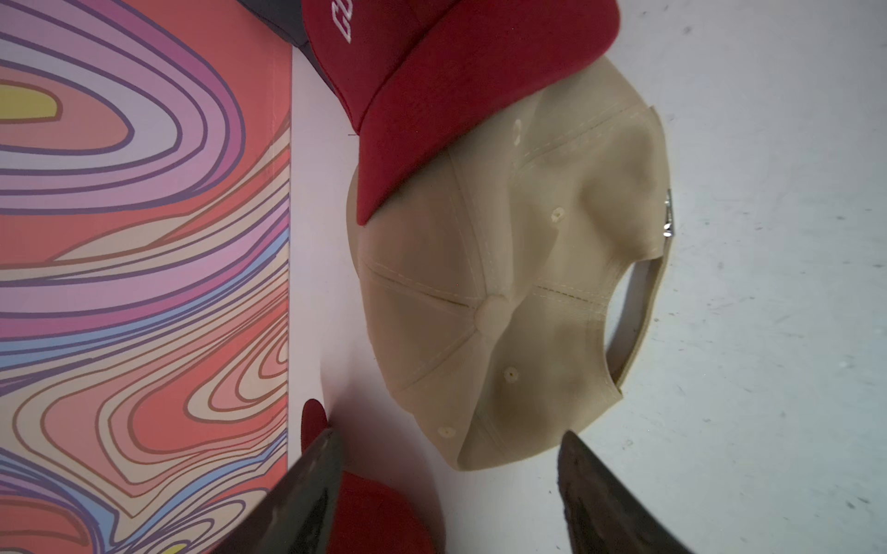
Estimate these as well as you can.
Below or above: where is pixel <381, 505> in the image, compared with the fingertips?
Below
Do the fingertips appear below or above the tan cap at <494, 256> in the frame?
Below
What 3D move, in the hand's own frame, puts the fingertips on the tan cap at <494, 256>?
Right: 0.8 inches, up: 1.5 inches and forward: 1.9 inches
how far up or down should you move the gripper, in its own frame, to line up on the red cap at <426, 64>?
Up: 4.1 inches
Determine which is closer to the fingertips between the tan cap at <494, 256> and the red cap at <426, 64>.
The tan cap
